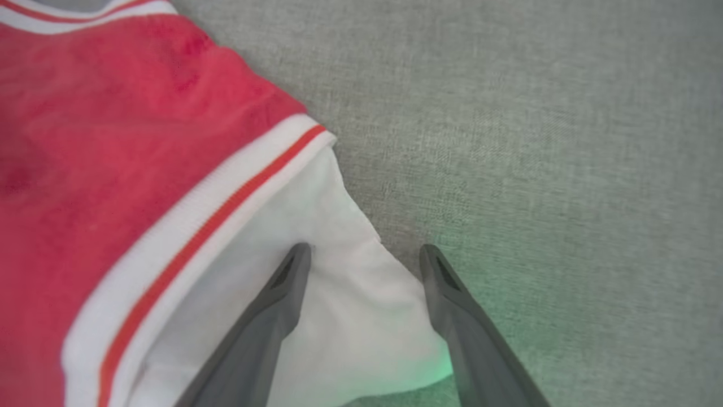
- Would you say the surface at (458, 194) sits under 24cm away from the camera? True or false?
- true
